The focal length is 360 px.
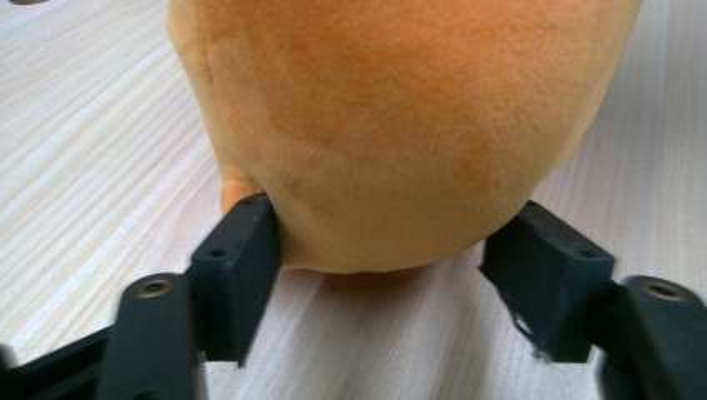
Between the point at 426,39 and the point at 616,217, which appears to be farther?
the point at 616,217

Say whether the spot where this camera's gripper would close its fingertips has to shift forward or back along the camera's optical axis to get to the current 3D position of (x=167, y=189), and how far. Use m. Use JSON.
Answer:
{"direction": "forward", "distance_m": 0.039}

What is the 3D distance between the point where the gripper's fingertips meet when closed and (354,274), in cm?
2.3

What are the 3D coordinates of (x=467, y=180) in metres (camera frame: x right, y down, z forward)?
(0.020, -0.003, 0.065)

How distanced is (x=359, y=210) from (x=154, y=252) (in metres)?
0.099

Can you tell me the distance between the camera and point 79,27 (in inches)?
9.42

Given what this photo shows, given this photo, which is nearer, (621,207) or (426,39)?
(426,39)

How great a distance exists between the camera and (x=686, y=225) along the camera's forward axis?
127 millimetres

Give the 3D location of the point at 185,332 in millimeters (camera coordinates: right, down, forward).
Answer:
(-24, 19, 52)

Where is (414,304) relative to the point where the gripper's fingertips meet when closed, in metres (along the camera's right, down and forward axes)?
(0.010, 0.026, 0.004)

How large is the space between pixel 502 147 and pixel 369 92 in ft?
0.081

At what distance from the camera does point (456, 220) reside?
0.072m

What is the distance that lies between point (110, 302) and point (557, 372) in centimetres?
14.5

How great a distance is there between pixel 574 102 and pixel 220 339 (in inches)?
2.97

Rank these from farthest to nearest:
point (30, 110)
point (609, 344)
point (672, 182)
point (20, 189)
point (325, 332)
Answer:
1. point (30, 110)
2. point (20, 189)
3. point (672, 182)
4. point (325, 332)
5. point (609, 344)

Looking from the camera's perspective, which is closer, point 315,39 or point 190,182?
point 315,39

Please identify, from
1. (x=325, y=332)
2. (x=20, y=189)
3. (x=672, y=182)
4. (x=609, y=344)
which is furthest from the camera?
(x=20, y=189)

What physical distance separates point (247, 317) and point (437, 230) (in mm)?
42

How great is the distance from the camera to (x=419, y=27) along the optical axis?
0.208 feet

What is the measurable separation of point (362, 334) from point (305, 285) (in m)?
0.025

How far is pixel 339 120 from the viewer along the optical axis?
0.064 m

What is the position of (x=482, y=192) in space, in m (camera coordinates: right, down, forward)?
(0.024, -0.001, 0.067)

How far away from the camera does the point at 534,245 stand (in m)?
0.074

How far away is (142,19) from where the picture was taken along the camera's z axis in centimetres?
24.0

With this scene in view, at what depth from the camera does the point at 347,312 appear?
0.118 m

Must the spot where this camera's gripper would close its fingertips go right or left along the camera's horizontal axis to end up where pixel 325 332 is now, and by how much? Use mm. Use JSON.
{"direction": "left", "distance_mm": 18}

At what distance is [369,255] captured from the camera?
84 millimetres
